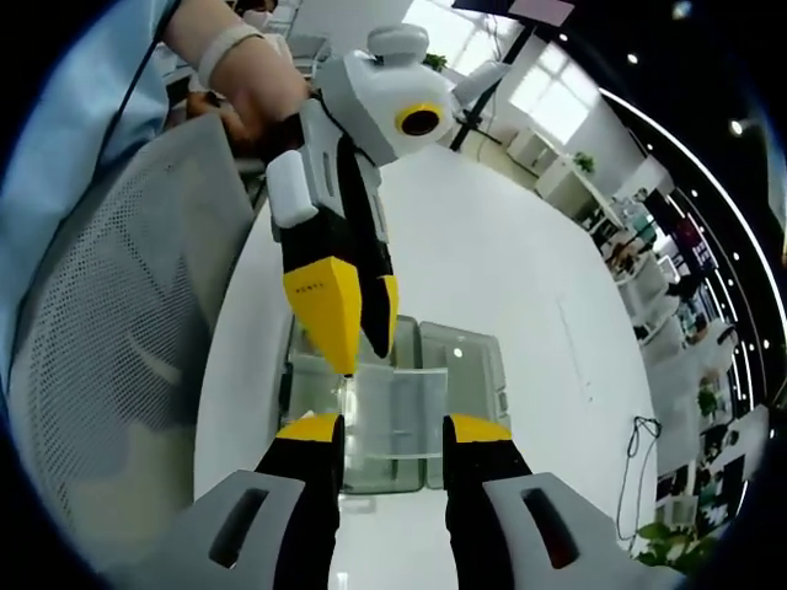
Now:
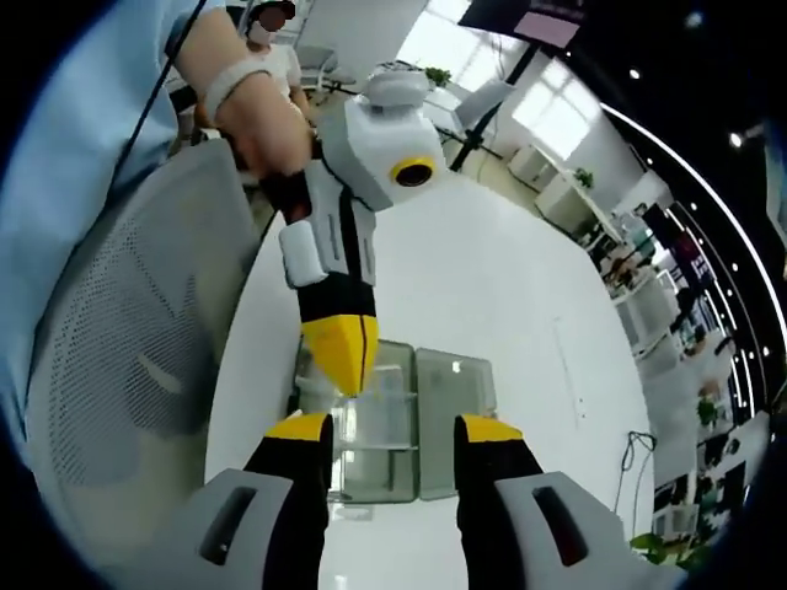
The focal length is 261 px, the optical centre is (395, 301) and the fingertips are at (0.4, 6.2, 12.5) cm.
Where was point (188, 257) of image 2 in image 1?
[178, 234]
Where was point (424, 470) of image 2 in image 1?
[431, 456]
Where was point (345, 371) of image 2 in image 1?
[342, 334]
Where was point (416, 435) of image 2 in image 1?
[421, 418]
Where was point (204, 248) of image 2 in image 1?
[194, 227]
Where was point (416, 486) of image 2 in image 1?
[422, 473]
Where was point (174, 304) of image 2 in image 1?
[163, 284]
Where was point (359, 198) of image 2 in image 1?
[362, 150]
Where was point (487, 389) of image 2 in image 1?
[495, 366]
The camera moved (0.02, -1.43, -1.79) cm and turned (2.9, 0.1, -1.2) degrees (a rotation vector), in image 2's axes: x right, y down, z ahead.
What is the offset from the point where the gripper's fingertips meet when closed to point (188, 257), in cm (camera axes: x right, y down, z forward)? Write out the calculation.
Match in image 1: (178, 234)
Lens distortion: too large to triangulate
Depth by eye ~ 20.2 cm
Right of the camera ~ -21.0 cm
Down from the camera ~ -4.5 cm
Offset = (right, down, depth) - fingertips = (-21.0, -4.5, 20.2) - (0.4, 6.2, 12.5) = (-21.4, -10.7, 7.7) cm
Between the fingers? no
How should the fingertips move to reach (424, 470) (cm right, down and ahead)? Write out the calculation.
Match in image 1: (431, 456)
Lens distortion: too large to triangulate
Depth by eye ~ 21.3 cm
Right of the camera ~ 2.9 cm
Down from the camera ~ 16.4 cm
Offset = (right, down, depth) - fingertips = (2.9, 16.4, 21.3) - (0.4, 6.2, 12.5) = (2.5, 10.2, 8.8) cm
Between the fingers? no
